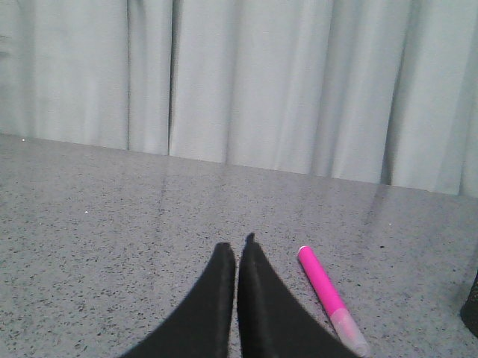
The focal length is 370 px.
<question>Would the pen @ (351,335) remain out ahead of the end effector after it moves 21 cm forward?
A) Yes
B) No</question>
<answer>B) No</answer>
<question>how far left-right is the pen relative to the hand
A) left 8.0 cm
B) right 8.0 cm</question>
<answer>B) right 8.0 cm</answer>
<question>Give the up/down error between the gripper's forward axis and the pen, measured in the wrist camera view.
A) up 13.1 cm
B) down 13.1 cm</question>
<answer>B) down 13.1 cm</answer>
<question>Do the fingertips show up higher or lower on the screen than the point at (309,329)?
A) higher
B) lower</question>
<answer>A) higher</answer>
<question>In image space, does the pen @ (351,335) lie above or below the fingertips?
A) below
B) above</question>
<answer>A) below</answer>
